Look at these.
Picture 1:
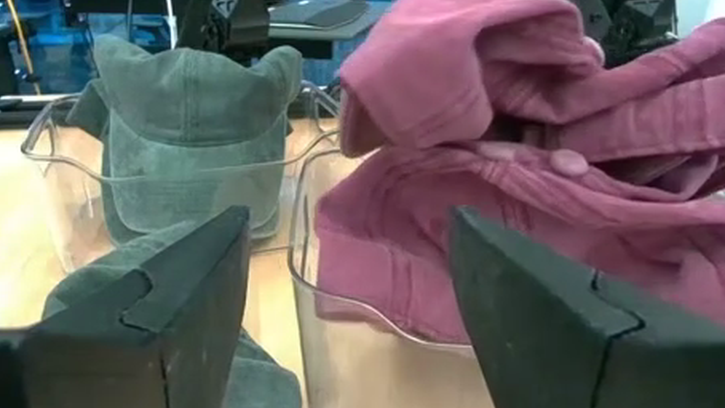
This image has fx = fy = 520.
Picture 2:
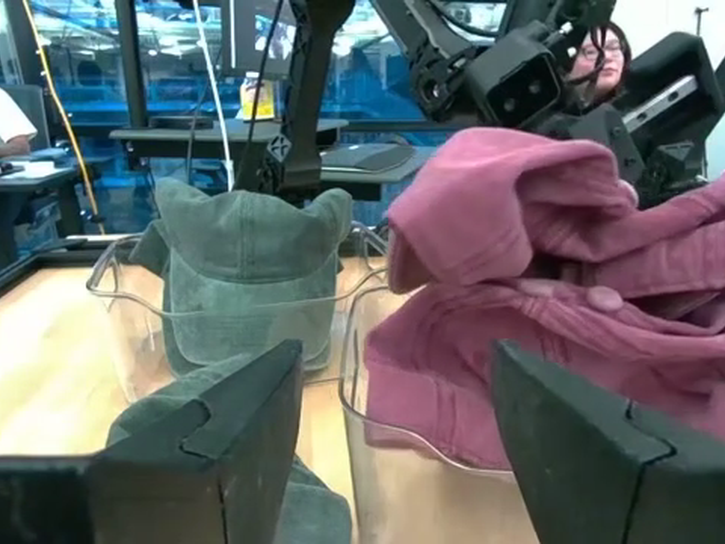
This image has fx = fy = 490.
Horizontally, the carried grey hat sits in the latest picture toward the left.
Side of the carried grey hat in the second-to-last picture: left.
